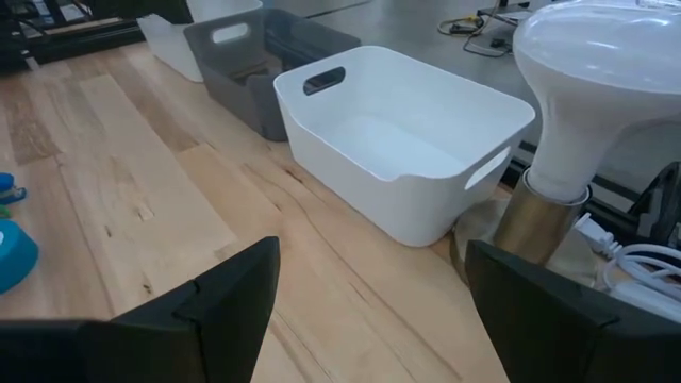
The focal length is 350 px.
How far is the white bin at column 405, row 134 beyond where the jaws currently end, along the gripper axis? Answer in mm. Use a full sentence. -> Along where the gripper points, the separation between its tips and the white bin at column 405, row 134 is 290 millimetres.
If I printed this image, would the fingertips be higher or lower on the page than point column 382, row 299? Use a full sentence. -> In the image, the fingertips appear higher than point column 382, row 299.
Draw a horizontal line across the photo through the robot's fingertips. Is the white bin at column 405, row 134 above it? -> Yes.
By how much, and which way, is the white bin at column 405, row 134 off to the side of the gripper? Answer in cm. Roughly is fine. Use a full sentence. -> The sideways correction needed to align the end effector with the white bin at column 405, row 134 is 6 centimetres right.
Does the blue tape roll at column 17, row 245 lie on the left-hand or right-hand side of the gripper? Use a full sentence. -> To center on the blue tape roll at column 17, row 245, the arm must translate left.
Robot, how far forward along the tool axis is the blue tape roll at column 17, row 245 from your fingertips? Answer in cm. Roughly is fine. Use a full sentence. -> Only counting the approach direction, the blue tape roll at column 17, row 245 is forward of the fingertip plane by 13 centimetres.
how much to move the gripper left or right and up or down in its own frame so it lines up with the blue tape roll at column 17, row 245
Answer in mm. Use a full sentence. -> Aligning the claw with the blue tape roll at column 17, row 245 in the tool frame takes 250 millimetres left and 70 millimetres down.
